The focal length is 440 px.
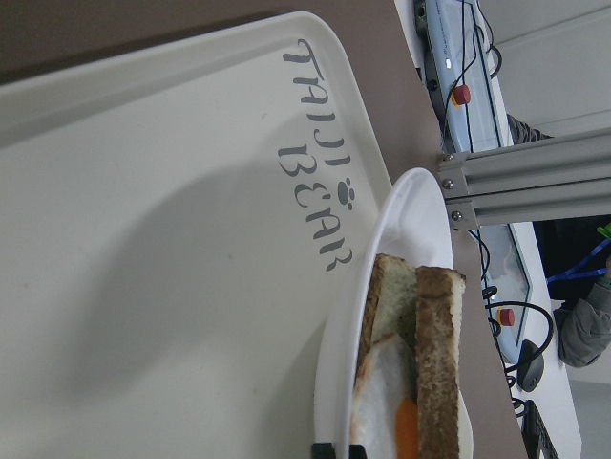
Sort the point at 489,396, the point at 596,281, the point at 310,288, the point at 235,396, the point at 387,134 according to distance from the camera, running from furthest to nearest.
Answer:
the point at 596,281, the point at 489,396, the point at 387,134, the point at 310,288, the point at 235,396

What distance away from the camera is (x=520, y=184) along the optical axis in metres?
0.37

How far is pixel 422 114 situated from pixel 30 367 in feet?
1.14

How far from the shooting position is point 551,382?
3.624 feet

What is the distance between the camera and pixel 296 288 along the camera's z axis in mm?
238

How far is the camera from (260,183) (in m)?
0.22

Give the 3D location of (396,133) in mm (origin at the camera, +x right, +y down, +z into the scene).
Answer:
(71, -77, 348)

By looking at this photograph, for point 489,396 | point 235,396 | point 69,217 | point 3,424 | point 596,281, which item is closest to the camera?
point 3,424

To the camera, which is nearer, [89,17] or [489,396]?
[89,17]

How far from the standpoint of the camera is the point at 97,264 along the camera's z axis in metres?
0.16

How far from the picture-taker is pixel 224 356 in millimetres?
197

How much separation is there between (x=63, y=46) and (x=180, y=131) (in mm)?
52

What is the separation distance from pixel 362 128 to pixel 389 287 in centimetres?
13.5

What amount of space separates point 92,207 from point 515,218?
13.59 inches

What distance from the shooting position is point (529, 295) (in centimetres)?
94.3

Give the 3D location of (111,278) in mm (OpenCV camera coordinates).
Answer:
(-70, 17, 161)

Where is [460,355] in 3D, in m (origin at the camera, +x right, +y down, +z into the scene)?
(0.142, 0.113, 0.408)

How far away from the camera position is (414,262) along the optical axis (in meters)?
0.27

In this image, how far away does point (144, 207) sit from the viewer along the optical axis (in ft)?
0.57

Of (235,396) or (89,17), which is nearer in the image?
(89,17)

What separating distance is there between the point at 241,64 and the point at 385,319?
0.14m

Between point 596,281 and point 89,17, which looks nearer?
point 89,17

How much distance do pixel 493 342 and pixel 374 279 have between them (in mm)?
347
